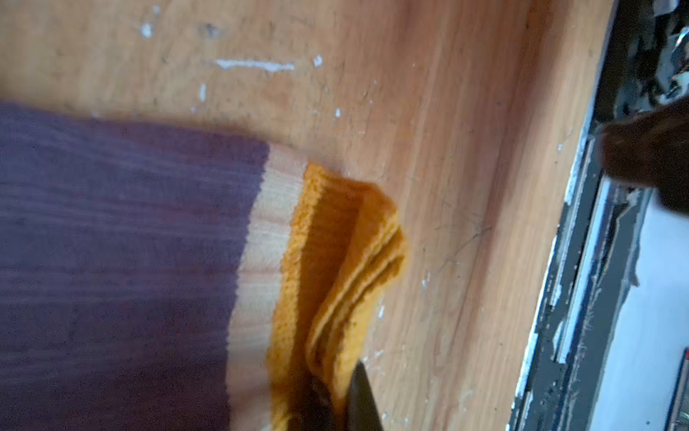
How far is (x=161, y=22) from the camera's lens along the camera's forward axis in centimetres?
6.5

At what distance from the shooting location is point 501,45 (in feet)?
0.413

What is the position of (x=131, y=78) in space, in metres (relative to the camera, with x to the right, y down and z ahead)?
(-0.048, -0.029, 0.063)

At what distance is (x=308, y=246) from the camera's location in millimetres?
89

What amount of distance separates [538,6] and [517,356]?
0.545ft

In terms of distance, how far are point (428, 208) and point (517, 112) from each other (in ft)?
0.218

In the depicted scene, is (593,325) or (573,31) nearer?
(573,31)

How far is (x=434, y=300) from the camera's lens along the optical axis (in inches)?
4.96

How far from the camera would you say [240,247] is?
0.261 ft

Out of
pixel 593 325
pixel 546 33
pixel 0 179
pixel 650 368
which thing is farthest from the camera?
pixel 650 368

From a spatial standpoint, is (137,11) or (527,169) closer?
(137,11)

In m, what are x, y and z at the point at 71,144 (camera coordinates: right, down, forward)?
(-0.057, -0.014, 0.059)

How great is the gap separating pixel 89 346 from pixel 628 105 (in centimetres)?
27.8

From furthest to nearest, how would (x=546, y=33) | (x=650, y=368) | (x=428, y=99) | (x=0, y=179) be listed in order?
1. (x=650, y=368)
2. (x=546, y=33)
3. (x=428, y=99)
4. (x=0, y=179)

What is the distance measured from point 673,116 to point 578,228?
111 mm

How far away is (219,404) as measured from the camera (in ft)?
0.269

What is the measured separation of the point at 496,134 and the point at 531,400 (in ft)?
0.539

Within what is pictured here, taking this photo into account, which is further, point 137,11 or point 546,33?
point 546,33

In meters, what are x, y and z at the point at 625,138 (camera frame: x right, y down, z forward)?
(0.097, -0.025, 0.104)

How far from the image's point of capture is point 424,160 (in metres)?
0.112

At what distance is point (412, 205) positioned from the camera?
112 mm

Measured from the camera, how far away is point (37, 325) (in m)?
0.060

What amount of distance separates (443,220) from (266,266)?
0.244ft
